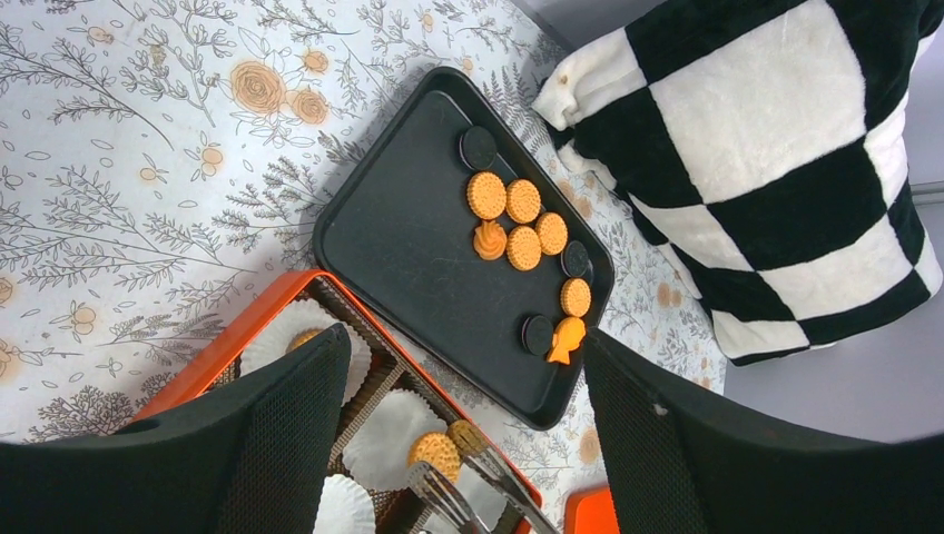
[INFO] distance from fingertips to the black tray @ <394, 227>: 29.9 cm
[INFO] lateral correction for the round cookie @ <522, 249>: right
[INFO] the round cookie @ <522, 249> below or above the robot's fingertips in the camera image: above
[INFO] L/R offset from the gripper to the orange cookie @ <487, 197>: right 1.4 cm
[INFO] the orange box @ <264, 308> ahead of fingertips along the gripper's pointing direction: 10.5 cm
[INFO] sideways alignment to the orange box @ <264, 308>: left 13.9 cm
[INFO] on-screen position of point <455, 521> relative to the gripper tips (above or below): below
